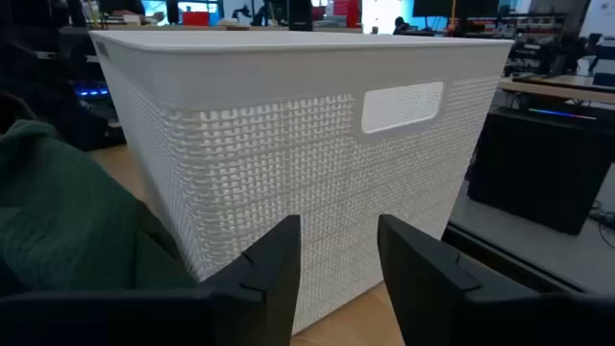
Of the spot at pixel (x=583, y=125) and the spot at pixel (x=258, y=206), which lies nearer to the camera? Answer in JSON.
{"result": "spot at pixel (x=258, y=206)"}
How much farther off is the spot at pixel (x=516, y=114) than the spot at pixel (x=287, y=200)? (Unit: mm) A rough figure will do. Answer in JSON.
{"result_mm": 1471}
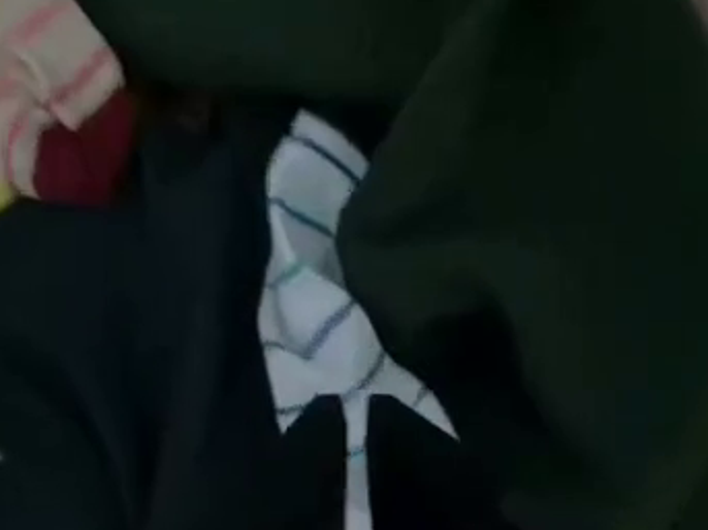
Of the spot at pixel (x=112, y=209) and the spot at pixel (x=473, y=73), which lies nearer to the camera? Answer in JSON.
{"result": "spot at pixel (x=473, y=73)"}
